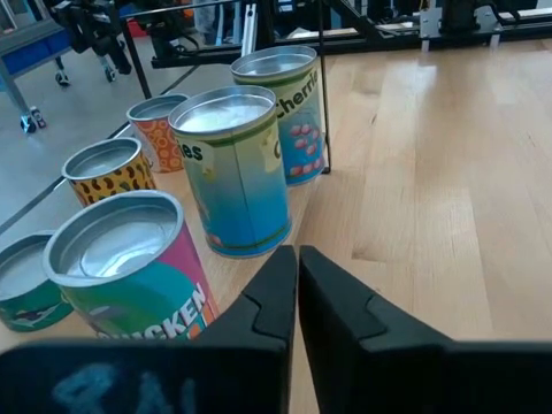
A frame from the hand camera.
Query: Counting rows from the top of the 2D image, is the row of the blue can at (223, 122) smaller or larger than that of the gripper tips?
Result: Smaller.
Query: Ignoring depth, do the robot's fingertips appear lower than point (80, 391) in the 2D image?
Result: No.
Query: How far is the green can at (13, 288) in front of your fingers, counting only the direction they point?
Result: 11.3 cm.
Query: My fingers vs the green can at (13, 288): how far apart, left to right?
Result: 17.4 cm left.
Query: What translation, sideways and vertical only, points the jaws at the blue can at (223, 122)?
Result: 3.1 cm left, 2.5 cm up.
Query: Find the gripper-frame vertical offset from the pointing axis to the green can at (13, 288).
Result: 8.2 cm down.
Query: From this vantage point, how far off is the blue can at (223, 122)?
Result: 21.7 cm.
